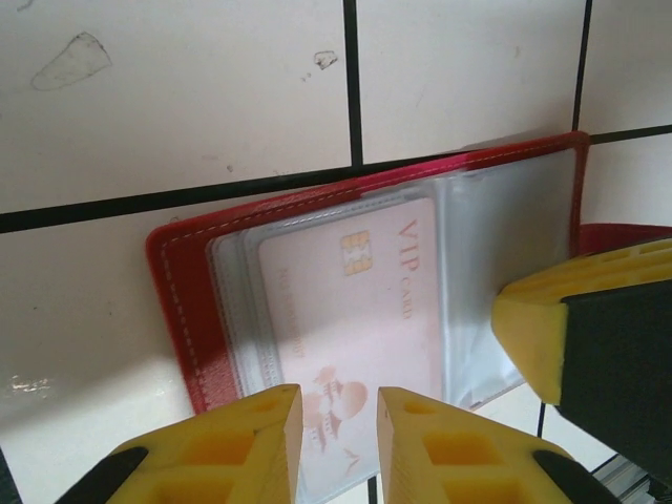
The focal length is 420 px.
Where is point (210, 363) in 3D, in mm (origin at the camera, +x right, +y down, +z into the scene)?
(-32, 28, 108)

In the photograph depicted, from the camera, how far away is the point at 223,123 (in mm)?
99

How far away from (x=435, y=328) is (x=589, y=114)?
0.107 meters

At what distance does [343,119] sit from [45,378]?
9.7 centimetres

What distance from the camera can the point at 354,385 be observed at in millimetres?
129

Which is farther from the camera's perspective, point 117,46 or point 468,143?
point 468,143

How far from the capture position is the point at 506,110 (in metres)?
0.141

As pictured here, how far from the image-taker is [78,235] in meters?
0.090

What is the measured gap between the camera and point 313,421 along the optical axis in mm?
126

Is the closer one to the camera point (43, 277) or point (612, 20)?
point (43, 277)

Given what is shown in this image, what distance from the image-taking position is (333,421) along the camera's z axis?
129mm

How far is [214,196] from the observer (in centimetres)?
10.2

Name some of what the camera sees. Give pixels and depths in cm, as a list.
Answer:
- pale VIP card [352,314]: 12.3 cm
- white tiled table [189,95]: 9.4 cm

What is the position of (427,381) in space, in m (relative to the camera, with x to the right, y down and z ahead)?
(0.033, 0.045, 0.146)

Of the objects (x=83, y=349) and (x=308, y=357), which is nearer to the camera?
(x=83, y=349)

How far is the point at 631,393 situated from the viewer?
0.108m

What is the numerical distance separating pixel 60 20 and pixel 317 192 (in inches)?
2.55

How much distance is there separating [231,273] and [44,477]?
6.7cm
